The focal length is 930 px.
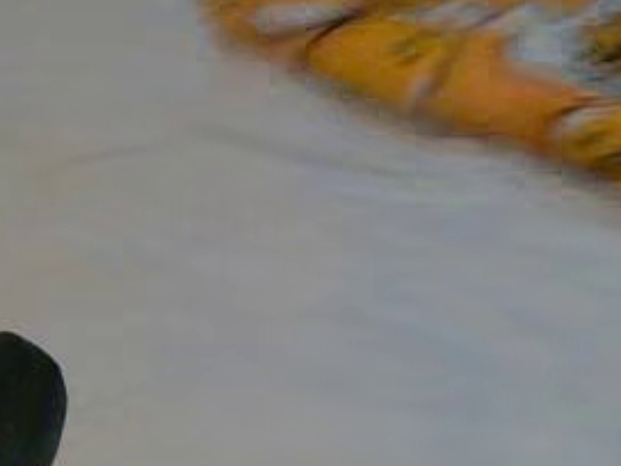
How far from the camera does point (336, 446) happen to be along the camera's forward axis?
406 millimetres

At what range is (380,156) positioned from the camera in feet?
2.118

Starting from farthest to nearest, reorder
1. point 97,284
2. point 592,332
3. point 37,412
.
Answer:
point 97,284
point 592,332
point 37,412

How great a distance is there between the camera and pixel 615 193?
56.7 centimetres

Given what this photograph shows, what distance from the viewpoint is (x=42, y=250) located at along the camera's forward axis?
1.887 ft

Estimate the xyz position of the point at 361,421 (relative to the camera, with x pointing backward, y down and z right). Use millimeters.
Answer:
(-420, 86, 23)

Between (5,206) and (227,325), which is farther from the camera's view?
(5,206)

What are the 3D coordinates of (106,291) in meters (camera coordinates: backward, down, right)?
(-0.531, 0.034, -0.117)

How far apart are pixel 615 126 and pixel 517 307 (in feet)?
0.476

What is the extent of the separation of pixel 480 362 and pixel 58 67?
564 mm

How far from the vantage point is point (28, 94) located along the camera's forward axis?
2.701 feet

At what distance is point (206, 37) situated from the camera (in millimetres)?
892

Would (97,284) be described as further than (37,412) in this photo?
Yes

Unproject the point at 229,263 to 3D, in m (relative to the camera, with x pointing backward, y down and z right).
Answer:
(-0.545, 0.018, -0.047)

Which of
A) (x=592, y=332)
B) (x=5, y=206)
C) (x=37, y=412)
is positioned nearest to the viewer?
(x=37, y=412)

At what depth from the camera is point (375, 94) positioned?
2.341 feet

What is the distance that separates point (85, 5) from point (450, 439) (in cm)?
75.2

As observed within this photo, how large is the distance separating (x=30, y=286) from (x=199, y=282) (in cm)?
10.1

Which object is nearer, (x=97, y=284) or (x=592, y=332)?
(x=592, y=332)

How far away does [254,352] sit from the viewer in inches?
18.45

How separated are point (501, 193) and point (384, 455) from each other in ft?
0.784

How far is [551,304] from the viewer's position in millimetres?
481

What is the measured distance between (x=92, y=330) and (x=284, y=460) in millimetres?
151
